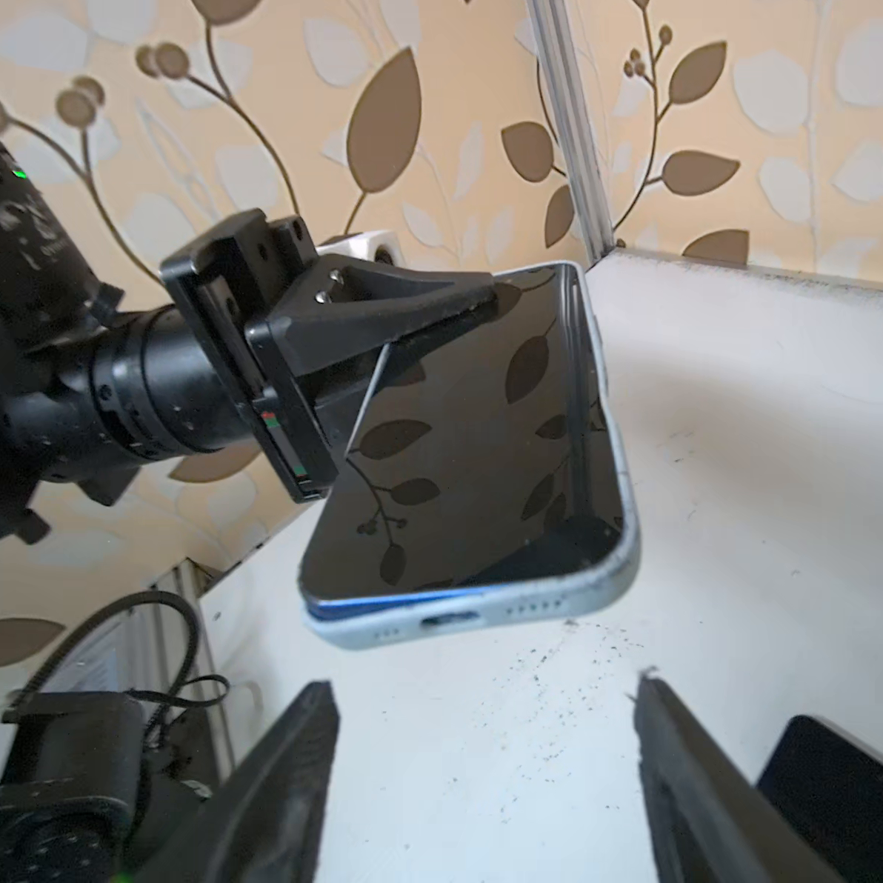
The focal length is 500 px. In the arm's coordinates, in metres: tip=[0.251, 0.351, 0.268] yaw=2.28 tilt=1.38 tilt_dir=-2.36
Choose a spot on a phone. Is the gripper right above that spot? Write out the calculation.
Phone: at (487, 439)
Going straight down, the gripper lands: below the picture
Gap right in the picture ≈ 0.008 m
Gap up in the picture ≈ 0.055 m
Picture right, in the arm's axes = (cos(yaw), sin(yaw)) = (cos(2.28), sin(2.28)) = (-0.651, 0.759)
Picture up, in the arm's axes = (-sin(yaw), cos(yaw)) = (-0.759, -0.651)
Move = gap right * picture right + gap up * picture up = 0.008 * (-0.651, 0.759) + 0.055 * (-0.759, -0.651) = (-0.047, -0.030) m
New position = tip + move = (0.251, 0.351) + (-0.047, -0.030) = (0.204, 0.321) m
Length of the move = sqrt((-0.047)^2 + (-0.030)^2) = 0.056 m
Lined up (within 0.02 m)? 0.056 >= 0.02, so no
